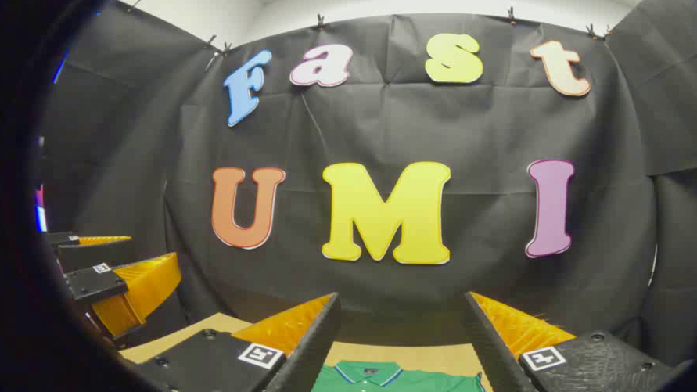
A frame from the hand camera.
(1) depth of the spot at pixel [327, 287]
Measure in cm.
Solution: Approximately 67.8 centimeters
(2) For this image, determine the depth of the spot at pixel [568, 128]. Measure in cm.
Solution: Approximately 54.0 centimeters
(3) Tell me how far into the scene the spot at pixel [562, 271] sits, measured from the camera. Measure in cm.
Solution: Approximately 50.2 centimeters
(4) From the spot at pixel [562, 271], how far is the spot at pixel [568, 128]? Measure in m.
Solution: Approximately 0.523 meters
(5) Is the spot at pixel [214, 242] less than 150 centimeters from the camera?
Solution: Yes
